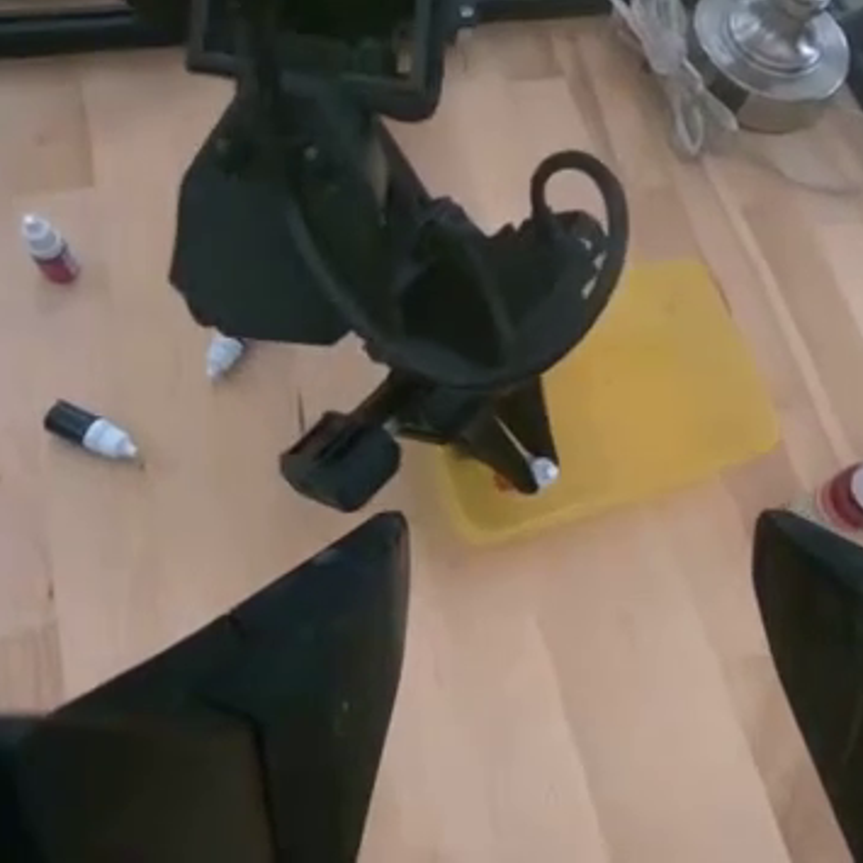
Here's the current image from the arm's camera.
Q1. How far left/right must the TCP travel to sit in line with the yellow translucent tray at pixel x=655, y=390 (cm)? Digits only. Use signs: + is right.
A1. 8

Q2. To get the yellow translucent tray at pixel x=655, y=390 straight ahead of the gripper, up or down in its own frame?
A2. down

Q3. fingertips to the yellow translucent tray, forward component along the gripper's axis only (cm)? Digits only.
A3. 38

